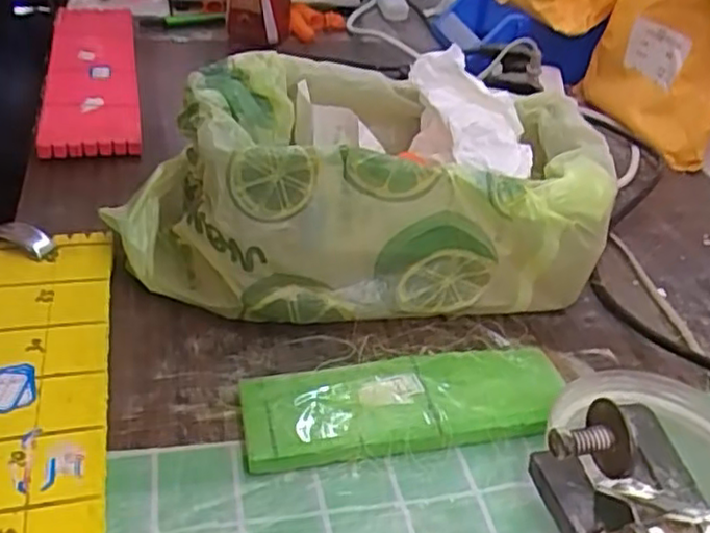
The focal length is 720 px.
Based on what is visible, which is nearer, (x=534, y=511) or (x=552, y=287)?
(x=534, y=511)

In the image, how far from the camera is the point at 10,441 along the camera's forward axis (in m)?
0.340

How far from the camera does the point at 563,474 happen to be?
0.799ft

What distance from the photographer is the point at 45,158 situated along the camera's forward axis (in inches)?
22.62

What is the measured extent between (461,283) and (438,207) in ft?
0.182

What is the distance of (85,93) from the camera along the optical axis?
654mm

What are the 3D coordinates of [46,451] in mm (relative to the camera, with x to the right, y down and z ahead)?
(-145, 87, 338)

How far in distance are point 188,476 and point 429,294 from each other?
0.586 ft

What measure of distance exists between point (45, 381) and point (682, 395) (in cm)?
32.0

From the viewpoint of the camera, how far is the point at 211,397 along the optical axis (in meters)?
0.388

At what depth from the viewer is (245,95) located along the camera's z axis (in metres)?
0.445

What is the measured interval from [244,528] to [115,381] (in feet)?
0.396

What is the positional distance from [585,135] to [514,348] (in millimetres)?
150

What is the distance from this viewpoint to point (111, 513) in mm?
330

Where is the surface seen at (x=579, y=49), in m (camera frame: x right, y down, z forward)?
(0.233, -0.225, 0.747)

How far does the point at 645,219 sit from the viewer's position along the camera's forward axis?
0.588m

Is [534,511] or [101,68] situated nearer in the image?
[534,511]

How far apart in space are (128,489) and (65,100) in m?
0.426

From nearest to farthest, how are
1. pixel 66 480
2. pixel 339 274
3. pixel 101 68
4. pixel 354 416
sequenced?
pixel 66 480, pixel 354 416, pixel 339 274, pixel 101 68

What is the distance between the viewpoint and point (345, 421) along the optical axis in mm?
367

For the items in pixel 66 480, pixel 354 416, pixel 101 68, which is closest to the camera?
pixel 66 480

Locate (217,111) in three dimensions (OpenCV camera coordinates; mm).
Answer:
(-77, -86, 401)
